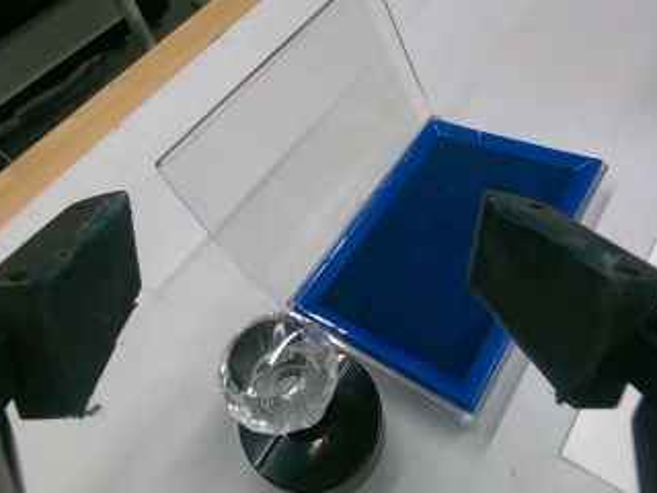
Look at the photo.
- Does the faceted crystal ball at pixel (280, 360) fit in 0.57 inches of space side to side? Yes or no?
= No
- Please determine how far apart the paper sheet at pixel (600, 446) and the faceted crystal ball at pixel (280, 360) are. In inches, please. Digits only.
= 4.7
- Need to know the nearer one: the faceted crystal ball at pixel (280, 360) or the paper sheet at pixel (600, 446).
= faceted crystal ball
